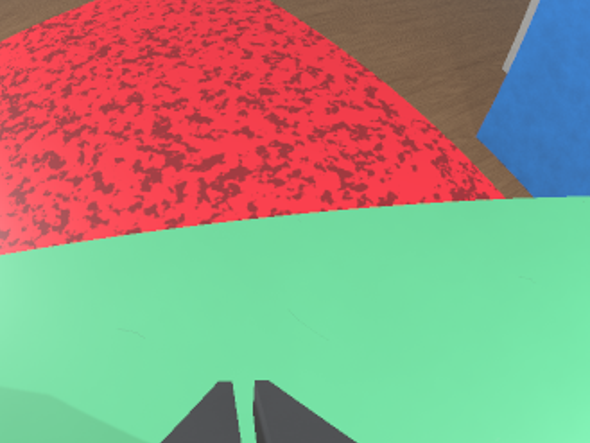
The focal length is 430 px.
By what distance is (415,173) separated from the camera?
30.6 cm

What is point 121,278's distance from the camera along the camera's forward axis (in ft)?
0.763

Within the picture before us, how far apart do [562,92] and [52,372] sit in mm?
1411

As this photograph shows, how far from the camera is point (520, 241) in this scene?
0.930 ft

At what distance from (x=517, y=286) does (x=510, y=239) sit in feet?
0.119

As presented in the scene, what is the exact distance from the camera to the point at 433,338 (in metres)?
0.234

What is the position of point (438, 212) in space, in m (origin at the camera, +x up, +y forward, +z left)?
(0.008, 0.287, -0.099)

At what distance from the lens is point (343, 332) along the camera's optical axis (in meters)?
0.230

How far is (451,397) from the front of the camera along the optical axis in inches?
8.47

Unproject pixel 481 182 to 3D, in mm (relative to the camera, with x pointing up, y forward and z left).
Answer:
(34, 311, -144)

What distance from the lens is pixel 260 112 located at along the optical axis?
1.066ft

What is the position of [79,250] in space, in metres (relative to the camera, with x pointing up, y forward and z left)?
(-0.015, 0.240, 0.132)

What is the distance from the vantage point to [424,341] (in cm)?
23.2

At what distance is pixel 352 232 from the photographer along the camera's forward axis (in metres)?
0.268

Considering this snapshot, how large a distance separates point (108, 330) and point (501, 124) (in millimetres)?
1485
